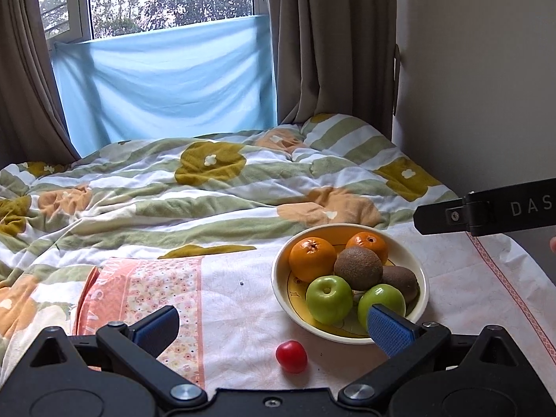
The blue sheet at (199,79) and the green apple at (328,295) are 1.424 meters apart.
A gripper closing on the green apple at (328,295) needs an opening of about 0.052 meters.
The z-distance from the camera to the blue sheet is 1.324 meters.
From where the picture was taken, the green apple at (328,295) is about 0.309 meters away.
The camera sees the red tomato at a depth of 0.286 meters.
